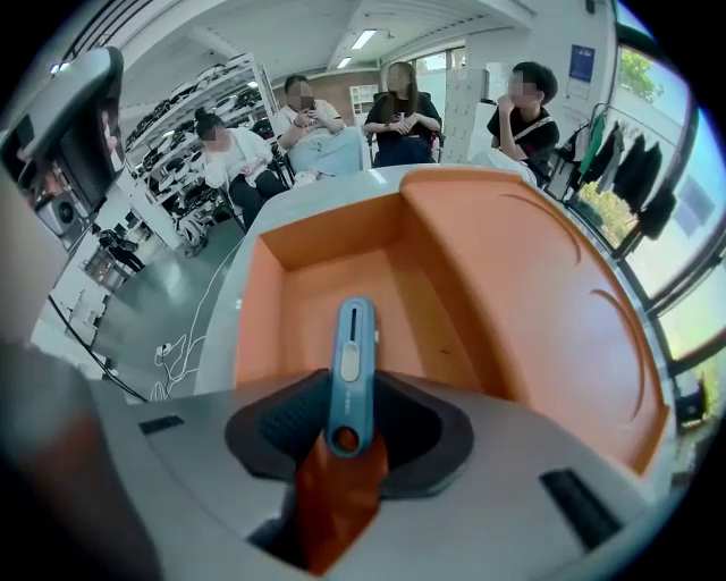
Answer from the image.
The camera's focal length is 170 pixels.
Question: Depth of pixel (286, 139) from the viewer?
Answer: The depth is 0.89 m.

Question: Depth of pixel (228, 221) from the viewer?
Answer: The depth is 1.96 m.

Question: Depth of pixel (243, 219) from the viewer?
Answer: The depth is 0.99 m.

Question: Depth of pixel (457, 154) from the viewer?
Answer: The depth is 2.33 m.

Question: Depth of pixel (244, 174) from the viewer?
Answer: The depth is 0.95 m.

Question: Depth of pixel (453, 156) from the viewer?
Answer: The depth is 2.45 m.

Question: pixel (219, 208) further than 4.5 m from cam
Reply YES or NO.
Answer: NO

